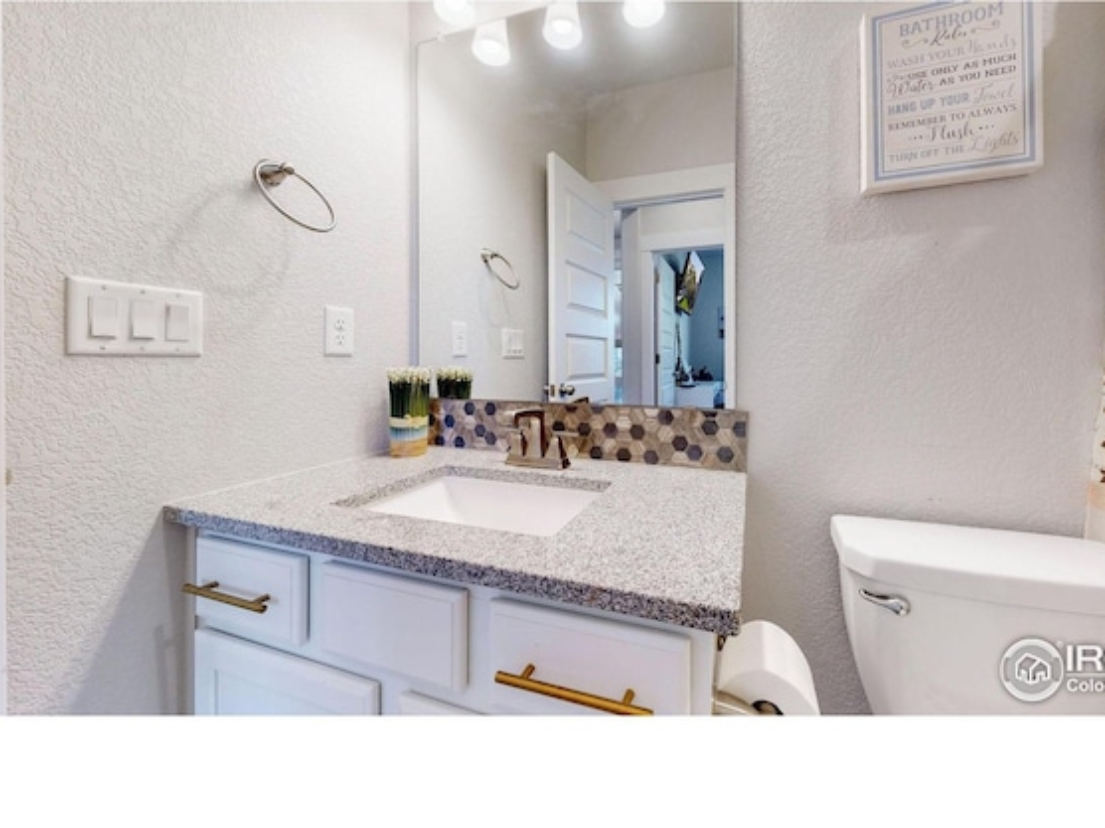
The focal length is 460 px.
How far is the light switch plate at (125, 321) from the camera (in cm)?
66.8
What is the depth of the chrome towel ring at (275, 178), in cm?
84.9
